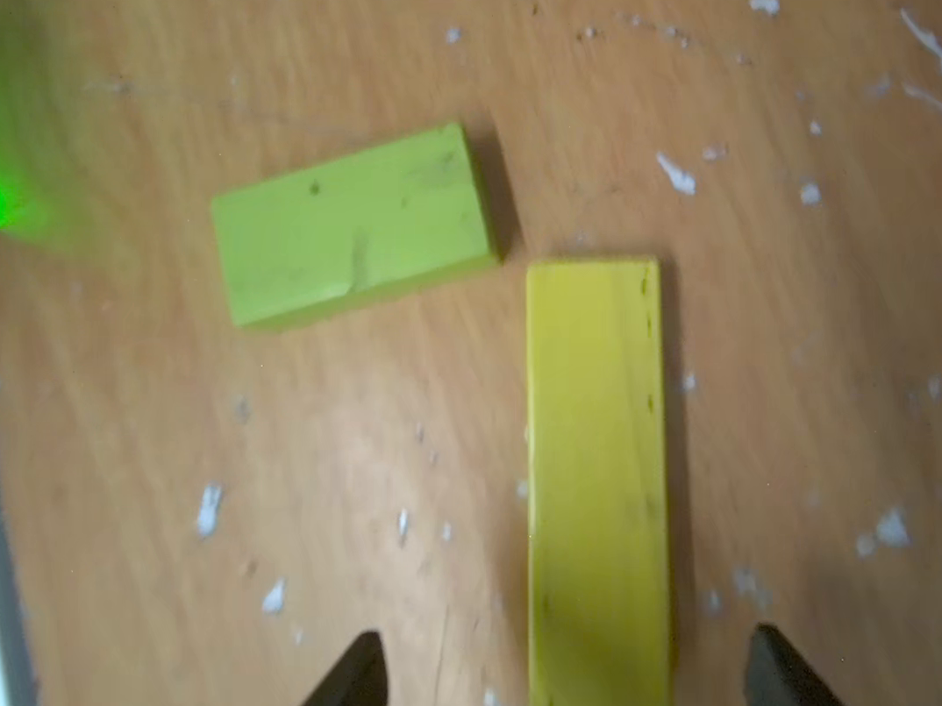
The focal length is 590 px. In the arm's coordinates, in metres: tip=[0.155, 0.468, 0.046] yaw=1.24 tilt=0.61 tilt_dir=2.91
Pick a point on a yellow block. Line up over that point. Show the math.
Yellow block: pixel (598, 487)
Where the gripper would land: (560, 617)
Offset right in the image ≈ 0.008 m
Offset up in the image ≈ 0.024 m
Image right, in the arm's axes = (cos(yaw), sin(yaw)) = (cos(1.24), sin(1.24)) = (0.325, 0.946)
Image up, in the arm's axes = (-sin(yaw), cos(yaw)) = (-0.946, 0.325)
Move = offset right × image right + offset up × image up = 0.008 × (0.325, 0.946) + 0.024 × (-0.946, 0.325) = (-0.020, 0.015) m
Goal = tip + move = (0.155, 0.468) + (-0.020, 0.015) = (0.135, 0.483) m
Length of the move = √((-0.020)² + 0.015²) = 0.025 m
Lined up already (within 0.02 m)? 0.025 ≥ 0.02, so no
